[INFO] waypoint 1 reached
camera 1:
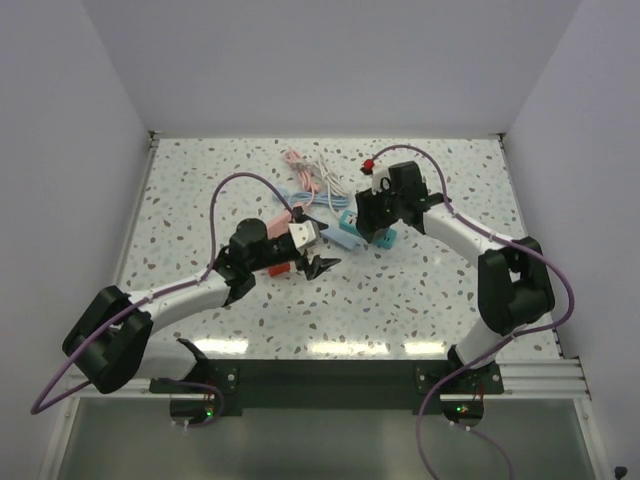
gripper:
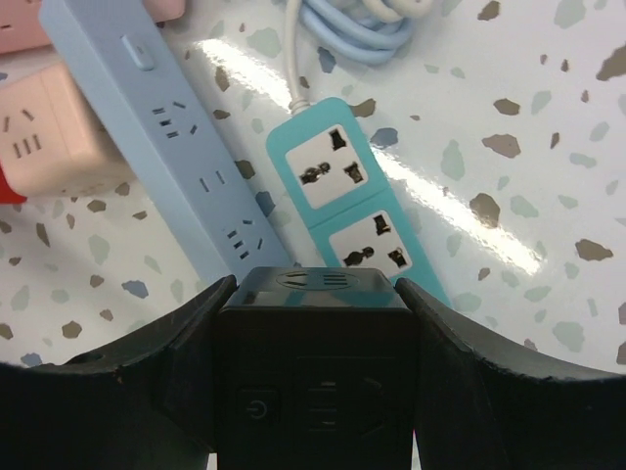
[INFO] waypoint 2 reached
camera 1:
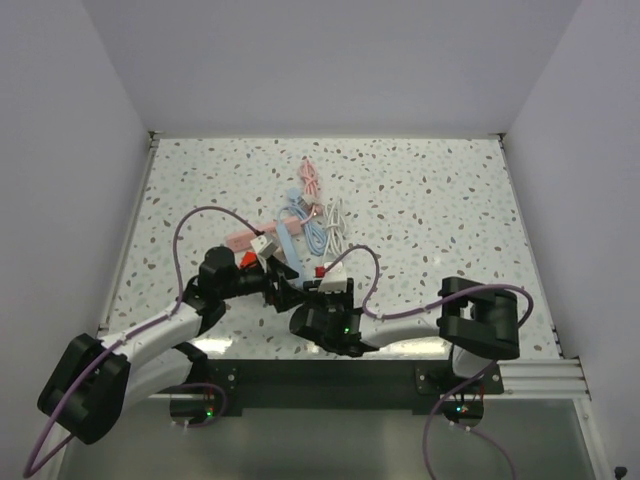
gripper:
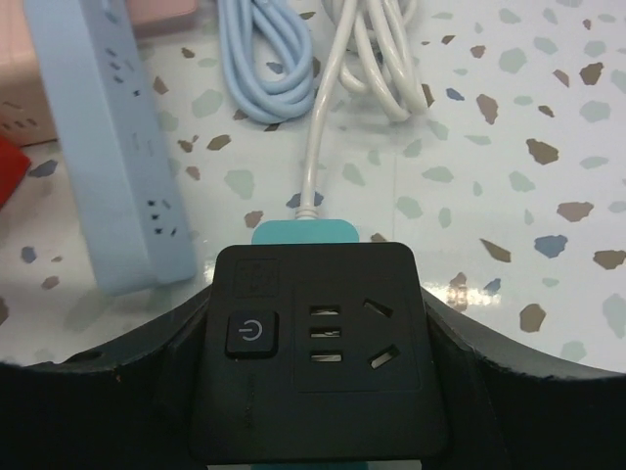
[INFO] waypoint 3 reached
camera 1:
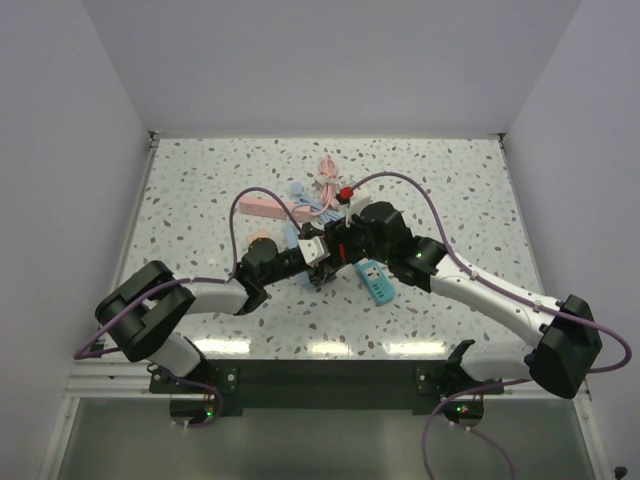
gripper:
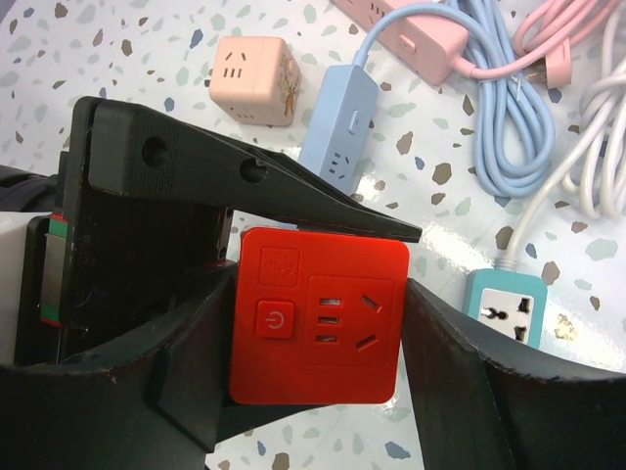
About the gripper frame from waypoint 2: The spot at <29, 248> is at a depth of 0.20m.
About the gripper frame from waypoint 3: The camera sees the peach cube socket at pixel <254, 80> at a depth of 0.30m.
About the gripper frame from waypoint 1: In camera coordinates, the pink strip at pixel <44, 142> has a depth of 0.19m.
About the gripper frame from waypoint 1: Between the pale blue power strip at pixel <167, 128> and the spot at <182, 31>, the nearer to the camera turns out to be the pale blue power strip at pixel <167, 128>.
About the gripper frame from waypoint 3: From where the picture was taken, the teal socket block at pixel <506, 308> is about 0.26m away.
